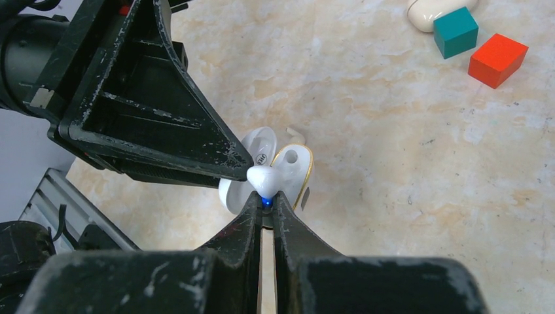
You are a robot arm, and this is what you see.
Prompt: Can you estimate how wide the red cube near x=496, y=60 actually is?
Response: Probably around 3.3cm.

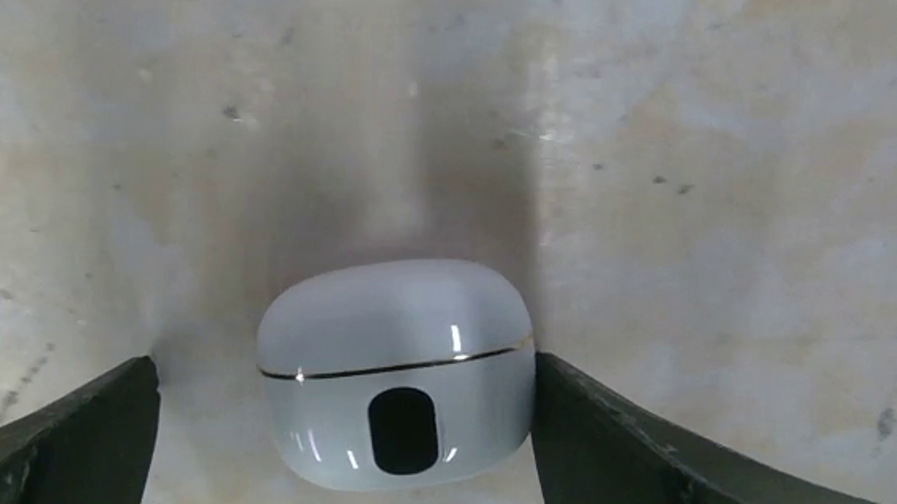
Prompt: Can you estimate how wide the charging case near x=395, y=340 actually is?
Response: Probably around 5.2cm.

